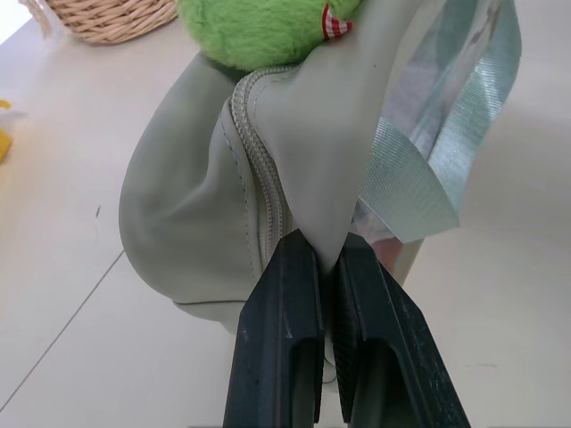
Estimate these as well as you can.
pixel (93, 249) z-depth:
26.0 centimetres.
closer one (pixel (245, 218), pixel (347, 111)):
Pixel (347, 111).
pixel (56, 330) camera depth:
23.5 centimetres.
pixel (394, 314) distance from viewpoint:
6.4 centimetres.
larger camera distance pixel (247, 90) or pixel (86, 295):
Pixel (86, 295).
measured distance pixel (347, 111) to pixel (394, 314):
4.5 centimetres.
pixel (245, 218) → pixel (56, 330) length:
20.7 centimetres.
